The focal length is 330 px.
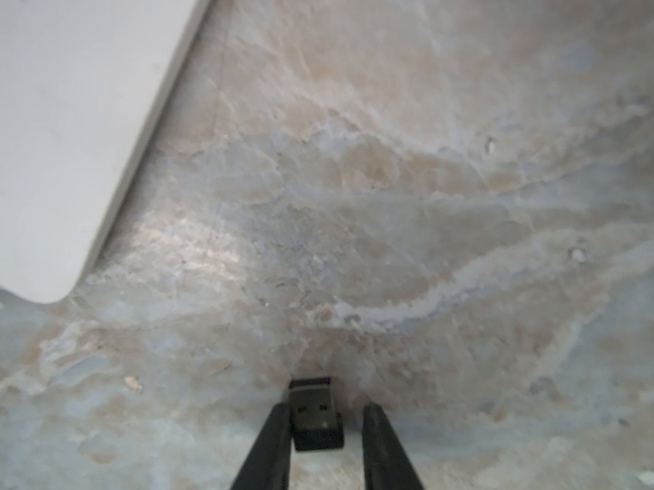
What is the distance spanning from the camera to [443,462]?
0.11 m

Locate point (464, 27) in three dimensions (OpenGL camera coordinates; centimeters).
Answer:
(2.9, 4.3, -6.8)

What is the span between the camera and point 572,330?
0.296ft

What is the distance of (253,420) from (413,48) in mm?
104

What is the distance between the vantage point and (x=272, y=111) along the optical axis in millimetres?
74

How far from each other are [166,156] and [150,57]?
19mm

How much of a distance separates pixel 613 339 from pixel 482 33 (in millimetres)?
83

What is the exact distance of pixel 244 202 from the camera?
81mm

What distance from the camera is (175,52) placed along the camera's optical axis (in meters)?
0.07

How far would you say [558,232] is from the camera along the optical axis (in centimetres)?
8.2

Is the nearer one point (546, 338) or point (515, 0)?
point (515, 0)

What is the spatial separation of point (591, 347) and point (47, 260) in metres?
0.14

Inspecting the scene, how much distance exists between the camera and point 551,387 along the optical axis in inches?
3.79

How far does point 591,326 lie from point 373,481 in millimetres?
69

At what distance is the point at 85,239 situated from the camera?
0.08 meters

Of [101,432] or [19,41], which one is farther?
[101,432]

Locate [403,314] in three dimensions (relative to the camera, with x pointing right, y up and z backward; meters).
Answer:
(0.021, -0.017, -0.090)

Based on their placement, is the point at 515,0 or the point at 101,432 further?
the point at 101,432

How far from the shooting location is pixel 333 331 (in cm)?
9.3

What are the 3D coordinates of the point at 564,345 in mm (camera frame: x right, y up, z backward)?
(65, -26, -92)

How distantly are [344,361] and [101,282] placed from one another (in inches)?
2.69
